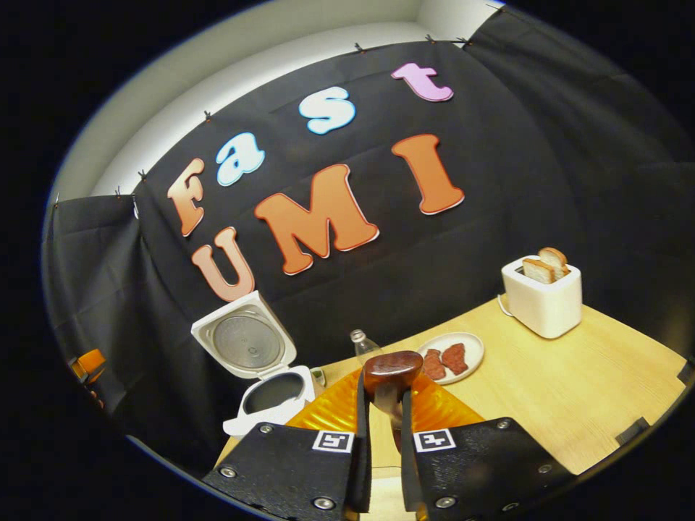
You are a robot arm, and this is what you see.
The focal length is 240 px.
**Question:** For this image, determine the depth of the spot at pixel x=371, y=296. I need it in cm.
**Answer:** 78.2 centimetres

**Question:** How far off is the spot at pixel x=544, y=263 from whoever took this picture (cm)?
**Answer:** 36.3 centimetres

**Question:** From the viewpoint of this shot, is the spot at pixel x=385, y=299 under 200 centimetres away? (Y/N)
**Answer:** Y

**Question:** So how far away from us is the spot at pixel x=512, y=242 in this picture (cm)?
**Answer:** 66.6 centimetres

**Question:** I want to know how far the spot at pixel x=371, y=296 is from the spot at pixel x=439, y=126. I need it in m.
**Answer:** 0.724 metres

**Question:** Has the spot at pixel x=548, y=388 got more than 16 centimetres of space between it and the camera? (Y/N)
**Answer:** Y

